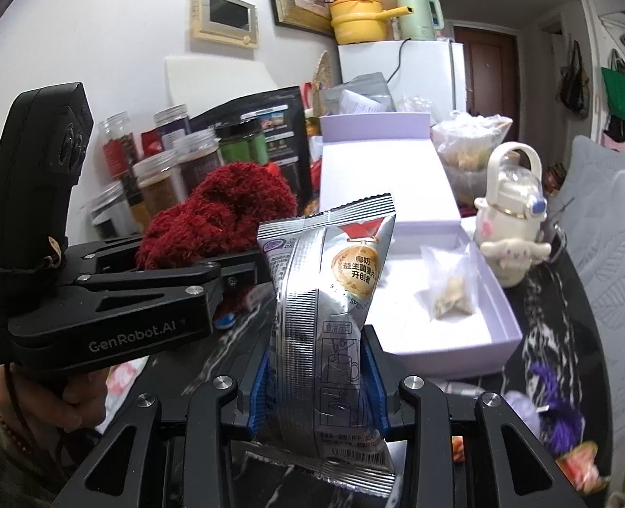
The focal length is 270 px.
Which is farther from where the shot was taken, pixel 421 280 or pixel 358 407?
pixel 421 280

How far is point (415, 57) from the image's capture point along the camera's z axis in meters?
0.759

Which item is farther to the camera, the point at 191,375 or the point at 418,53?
the point at 418,53

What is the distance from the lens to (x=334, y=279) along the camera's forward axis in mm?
88

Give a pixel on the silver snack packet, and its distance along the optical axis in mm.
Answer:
[331, 316], 82 mm

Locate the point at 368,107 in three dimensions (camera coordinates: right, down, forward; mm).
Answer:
(131, -348, 552)

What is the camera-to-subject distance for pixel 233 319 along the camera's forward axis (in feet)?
1.113

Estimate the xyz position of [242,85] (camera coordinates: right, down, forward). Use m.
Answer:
(-0.179, -0.430, 0.565)

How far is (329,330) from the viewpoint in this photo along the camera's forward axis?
8.1cm

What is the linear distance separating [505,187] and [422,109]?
553 mm

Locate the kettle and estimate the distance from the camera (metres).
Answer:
(512, 234), 0.256 metres

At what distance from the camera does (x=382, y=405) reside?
0.220 ft

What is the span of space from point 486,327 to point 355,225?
26.8 centimetres

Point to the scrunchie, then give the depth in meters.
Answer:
(220, 216), 0.134 meters

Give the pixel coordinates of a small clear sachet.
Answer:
(446, 288)

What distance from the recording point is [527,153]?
0.796 ft

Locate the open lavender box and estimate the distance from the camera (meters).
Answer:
(492,346), 0.195 meters

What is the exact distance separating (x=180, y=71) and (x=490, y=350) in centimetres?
68.2

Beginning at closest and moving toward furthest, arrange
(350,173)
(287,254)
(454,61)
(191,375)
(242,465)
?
(287,254) < (242,465) < (191,375) < (350,173) < (454,61)

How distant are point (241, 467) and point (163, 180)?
321mm

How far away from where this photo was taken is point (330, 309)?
8.3 centimetres

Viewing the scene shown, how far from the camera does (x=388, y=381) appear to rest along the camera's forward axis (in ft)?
0.243
